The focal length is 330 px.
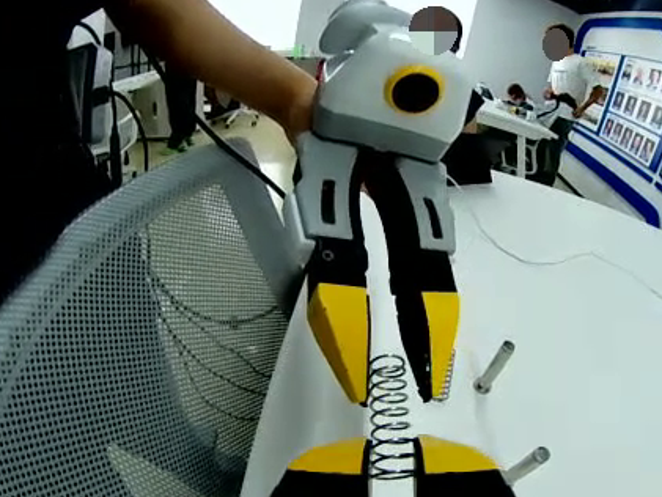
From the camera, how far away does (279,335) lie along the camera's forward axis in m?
0.338

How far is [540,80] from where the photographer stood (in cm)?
347.0

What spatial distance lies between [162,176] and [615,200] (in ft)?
11.791

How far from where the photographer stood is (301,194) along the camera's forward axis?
150 millimetres

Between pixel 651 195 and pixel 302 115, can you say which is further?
pixel 651 195

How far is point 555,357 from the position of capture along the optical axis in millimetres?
275

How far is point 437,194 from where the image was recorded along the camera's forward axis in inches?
6.70

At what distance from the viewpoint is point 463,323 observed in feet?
1.035

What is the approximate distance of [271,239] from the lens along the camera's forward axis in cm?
33.9

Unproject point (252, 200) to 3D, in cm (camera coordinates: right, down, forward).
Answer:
(-7.7, -4.7, 31.3)

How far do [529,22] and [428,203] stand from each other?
4933mm

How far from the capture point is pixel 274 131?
353.2 centimetres

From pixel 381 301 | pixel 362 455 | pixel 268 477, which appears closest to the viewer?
pixel 362 455

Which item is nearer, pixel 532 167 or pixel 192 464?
pixel 192 464

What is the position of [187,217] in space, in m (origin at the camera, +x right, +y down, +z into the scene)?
(-0.118, -0.027, 0.253)

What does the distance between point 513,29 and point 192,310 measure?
16.087 feet

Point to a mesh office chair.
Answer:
[91,412]

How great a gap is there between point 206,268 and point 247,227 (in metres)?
0.063
